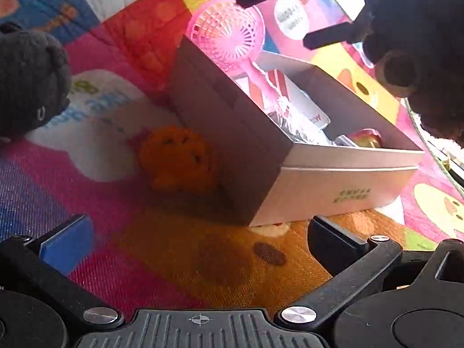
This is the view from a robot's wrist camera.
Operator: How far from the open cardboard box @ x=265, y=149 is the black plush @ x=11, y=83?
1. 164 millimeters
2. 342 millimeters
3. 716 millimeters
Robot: 1.
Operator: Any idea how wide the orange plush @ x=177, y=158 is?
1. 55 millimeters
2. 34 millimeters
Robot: 1.
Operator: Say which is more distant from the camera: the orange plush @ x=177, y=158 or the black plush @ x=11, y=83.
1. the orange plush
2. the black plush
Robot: 1.
